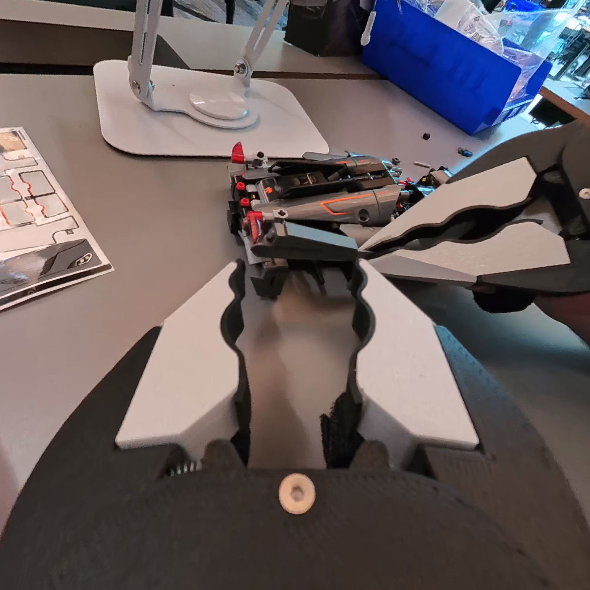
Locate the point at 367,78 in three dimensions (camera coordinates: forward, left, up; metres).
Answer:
(0.519, -0.132, 0.392)

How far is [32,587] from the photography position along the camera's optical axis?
0.143ft

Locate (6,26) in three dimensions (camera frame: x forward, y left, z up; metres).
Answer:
(0.306, 0.301, 0.281)

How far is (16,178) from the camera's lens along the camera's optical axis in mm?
206

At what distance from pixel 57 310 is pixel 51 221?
0.228ft

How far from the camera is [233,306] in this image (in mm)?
102

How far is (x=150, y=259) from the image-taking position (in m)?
0.199

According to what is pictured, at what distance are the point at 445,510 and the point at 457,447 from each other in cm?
1.6

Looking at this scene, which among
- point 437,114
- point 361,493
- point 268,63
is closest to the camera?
point 361,493

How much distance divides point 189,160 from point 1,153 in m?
0.131

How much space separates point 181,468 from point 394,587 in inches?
1.80

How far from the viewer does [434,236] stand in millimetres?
172

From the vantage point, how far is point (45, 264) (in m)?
0.178

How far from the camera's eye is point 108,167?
235 mm

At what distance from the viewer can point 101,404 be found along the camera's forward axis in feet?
0.226

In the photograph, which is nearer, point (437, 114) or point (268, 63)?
point (268, 63)

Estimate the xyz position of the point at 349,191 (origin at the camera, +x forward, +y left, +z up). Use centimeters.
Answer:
(20.6, -3.9, 7.4)

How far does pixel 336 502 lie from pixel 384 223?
19.1 cm

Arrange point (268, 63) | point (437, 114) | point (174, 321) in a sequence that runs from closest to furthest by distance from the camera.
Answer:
point (174, 321), point (268, 63), point (437, 114)

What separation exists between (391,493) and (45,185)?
0.275 meters

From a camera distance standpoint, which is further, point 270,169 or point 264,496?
point 270,169

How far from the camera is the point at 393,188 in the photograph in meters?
0.207
